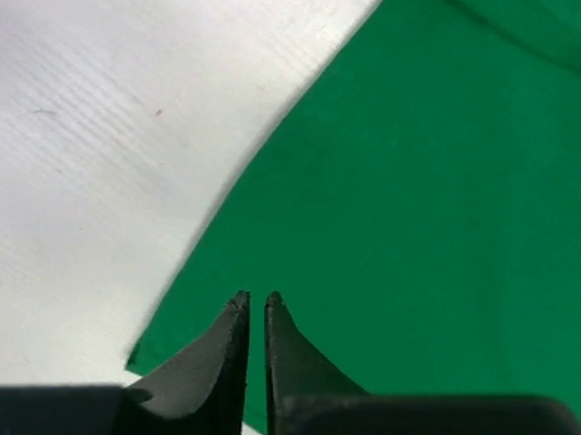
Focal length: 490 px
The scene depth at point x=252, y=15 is 189 millimetres.
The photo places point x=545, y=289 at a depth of 239 millimetres.
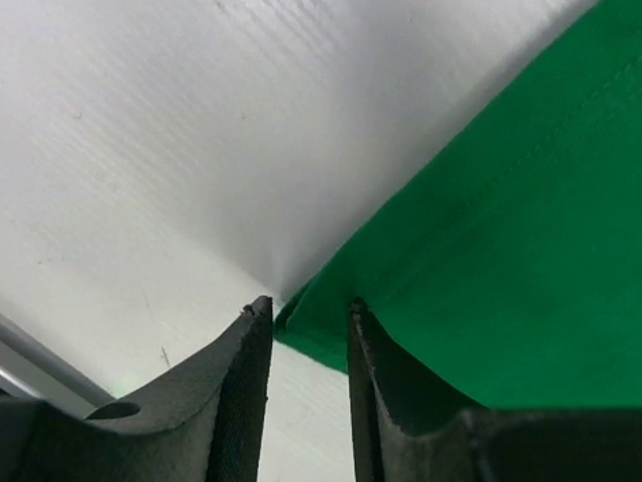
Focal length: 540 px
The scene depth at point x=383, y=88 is 120 millimetres.
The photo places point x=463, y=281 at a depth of 142 millimetres.
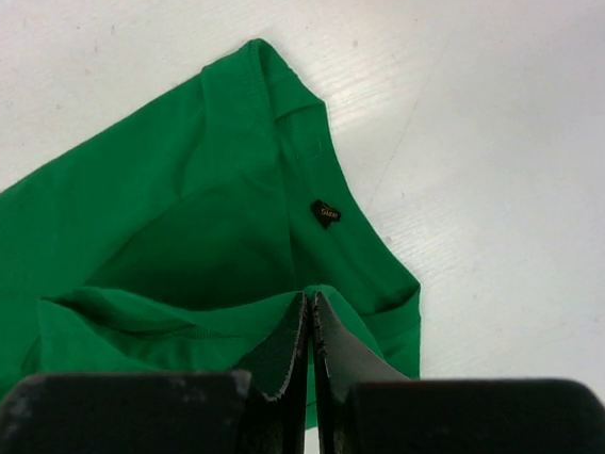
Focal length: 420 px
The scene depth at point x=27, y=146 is 254 millimetres.
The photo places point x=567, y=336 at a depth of 299 millimetres.
